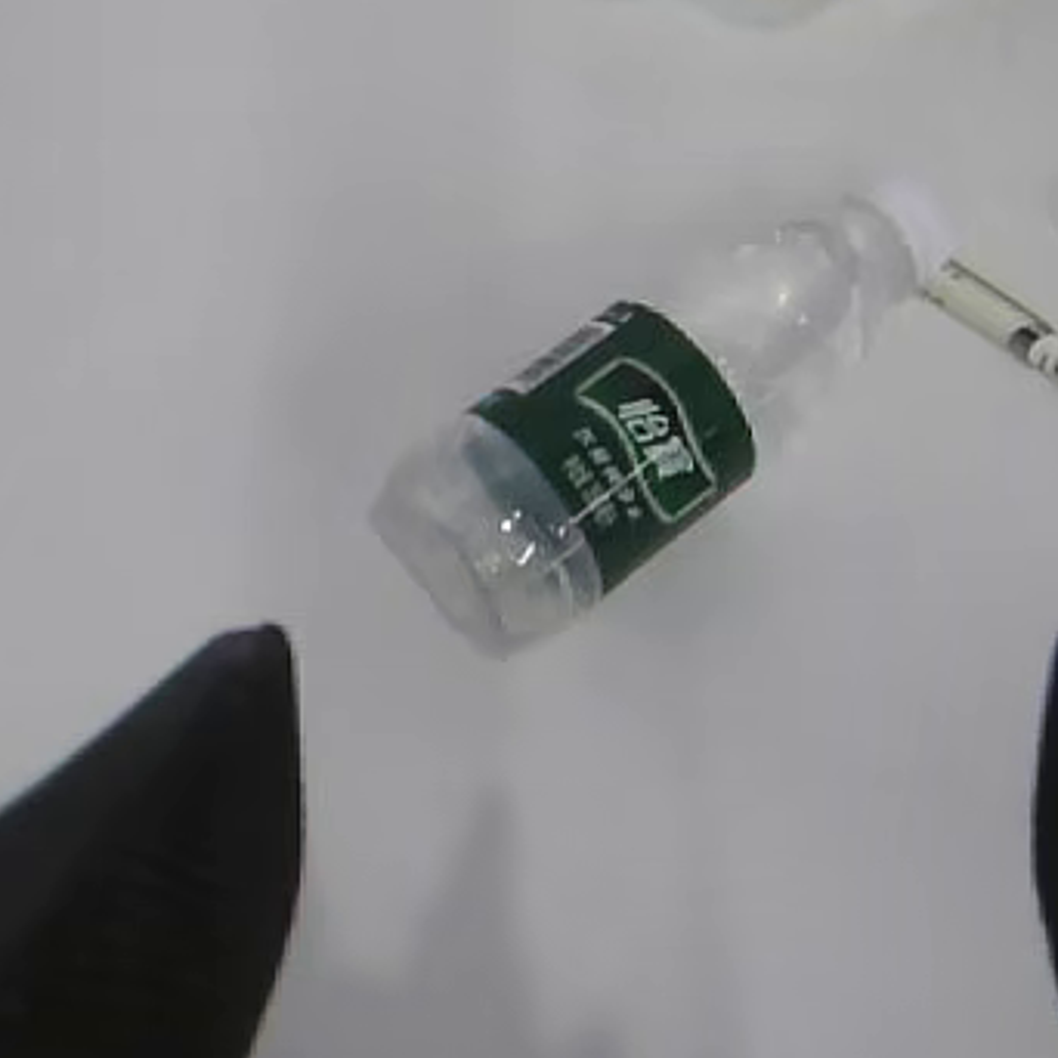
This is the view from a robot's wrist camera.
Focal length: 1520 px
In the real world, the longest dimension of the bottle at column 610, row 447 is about 18.0 cm.
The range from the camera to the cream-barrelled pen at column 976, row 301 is 45.5 cm.
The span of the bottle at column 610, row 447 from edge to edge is 5.5 cm.
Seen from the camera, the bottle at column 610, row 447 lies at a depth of 36.8 cm.
